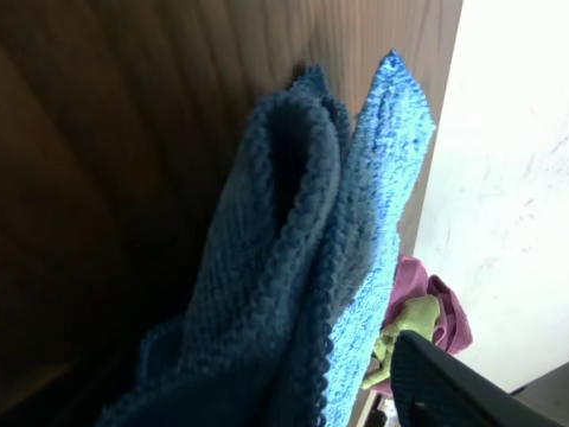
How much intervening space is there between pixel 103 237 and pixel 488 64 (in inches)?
17.20

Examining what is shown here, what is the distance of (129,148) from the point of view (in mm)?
76

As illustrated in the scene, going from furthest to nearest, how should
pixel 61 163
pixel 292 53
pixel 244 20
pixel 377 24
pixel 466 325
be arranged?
1. pixel 466 325
2. pixel 377 24
3. pixel 292 53
4. pixel 244 20
5. pixel 61 163

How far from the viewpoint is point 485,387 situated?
0.067 metres

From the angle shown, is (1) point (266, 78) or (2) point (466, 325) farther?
(2) point (466, 325)

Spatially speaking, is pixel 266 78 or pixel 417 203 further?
pixel 417 203

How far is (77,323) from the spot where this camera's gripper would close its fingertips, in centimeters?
4.1

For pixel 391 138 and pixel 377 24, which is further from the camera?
pixel 377 24

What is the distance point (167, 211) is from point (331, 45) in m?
0.090

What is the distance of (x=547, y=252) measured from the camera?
0.620 metres

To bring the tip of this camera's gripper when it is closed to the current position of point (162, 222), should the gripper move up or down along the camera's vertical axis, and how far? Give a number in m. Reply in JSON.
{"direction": "up", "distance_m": 0.032}

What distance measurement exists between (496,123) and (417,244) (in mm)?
330

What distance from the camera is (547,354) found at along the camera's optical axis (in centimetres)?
92.7

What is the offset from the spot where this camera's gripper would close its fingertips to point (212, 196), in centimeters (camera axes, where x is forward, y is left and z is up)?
(1.2, 1.2, 3.9)

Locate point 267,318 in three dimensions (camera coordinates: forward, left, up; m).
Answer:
(0.062, 0.003, -0.017)

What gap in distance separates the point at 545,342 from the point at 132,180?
104.8cm

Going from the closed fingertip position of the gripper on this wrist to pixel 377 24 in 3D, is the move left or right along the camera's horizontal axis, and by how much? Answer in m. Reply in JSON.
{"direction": "right", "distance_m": 0.049}

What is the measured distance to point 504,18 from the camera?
1.185 feet

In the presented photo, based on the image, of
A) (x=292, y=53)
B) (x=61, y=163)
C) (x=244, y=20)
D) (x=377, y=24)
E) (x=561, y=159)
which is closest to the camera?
(x=61, y=163)

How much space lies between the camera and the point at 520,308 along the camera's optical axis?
802 millimetres

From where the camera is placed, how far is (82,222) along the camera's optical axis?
0.234ft

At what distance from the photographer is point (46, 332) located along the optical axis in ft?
0.237

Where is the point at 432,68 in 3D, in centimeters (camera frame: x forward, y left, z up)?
(31.1, -11.5, 11.4)

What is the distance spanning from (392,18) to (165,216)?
0.159 m

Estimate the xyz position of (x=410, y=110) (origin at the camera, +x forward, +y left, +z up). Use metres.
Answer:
(0.097, -0.031, 0.025)

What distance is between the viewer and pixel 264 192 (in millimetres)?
67

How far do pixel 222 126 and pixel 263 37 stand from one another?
0.027 m
